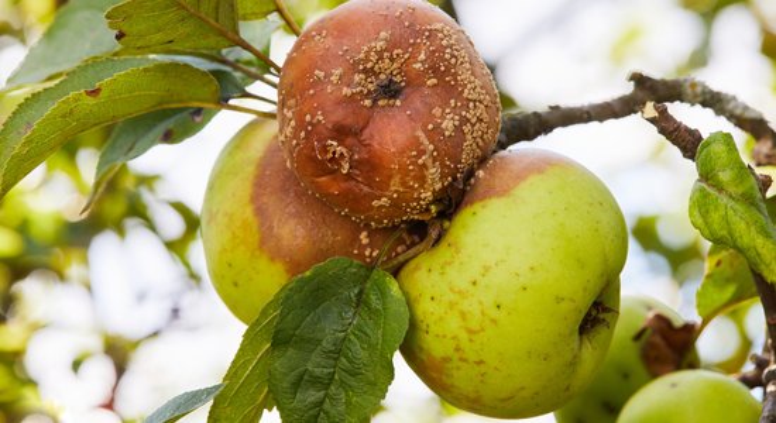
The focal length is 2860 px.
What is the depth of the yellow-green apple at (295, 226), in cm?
87.6
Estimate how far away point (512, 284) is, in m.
0.848
